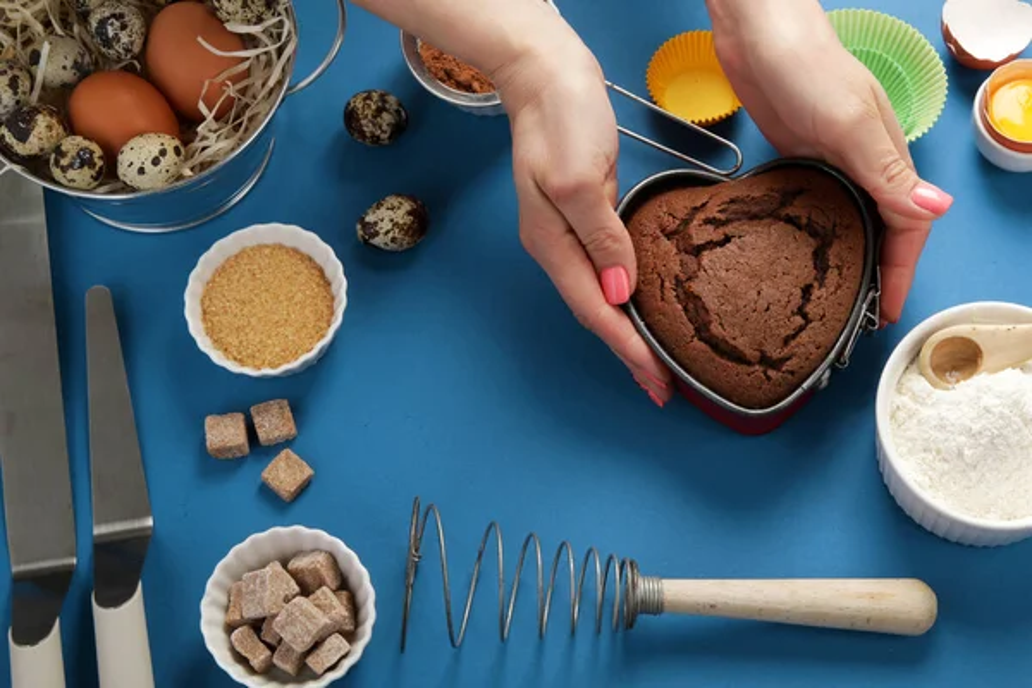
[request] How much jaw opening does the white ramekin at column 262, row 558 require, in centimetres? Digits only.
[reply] 8.3
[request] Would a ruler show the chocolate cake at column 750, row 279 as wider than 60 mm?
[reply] Yes.
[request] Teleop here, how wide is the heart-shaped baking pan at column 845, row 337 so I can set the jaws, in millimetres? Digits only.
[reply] 125
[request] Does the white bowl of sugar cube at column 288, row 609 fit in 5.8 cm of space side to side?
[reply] No.
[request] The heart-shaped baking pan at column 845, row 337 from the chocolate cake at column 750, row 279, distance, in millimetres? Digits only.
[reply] 51
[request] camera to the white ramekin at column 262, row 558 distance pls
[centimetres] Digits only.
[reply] 87.8
